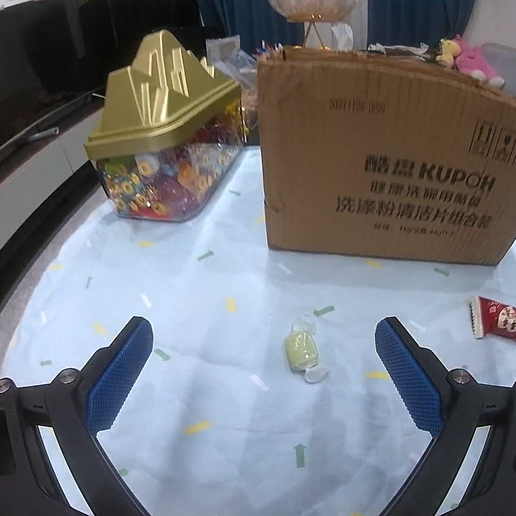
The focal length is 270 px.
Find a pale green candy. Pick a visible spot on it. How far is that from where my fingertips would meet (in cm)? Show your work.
Where the fingertips would meet: at (263, 312), depth ≈ 13.1 cm
Pale green candy: at (302, 355), depth ≈ 15.4 cm
Forward = object depth - fingertip depth = 15.4 - 13.1 = 2.3 cm
Right of the fingertips ≈ 2.4 cm
Down from the fingertips ≈ 3.4 cm
Distance = √(forward² + right² + down²) = √(2.3² + 2.4² + 3.4²) = 4.8 cm
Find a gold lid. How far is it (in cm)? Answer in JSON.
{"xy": [157, 99], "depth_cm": 21.1}
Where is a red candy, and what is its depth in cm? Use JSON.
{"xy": [491, 313], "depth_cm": 14.7}
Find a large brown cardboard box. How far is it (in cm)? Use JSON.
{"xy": [386, 157], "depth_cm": 15.2}
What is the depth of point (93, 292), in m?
0.206
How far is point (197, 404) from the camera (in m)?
0.140
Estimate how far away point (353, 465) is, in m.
0.106
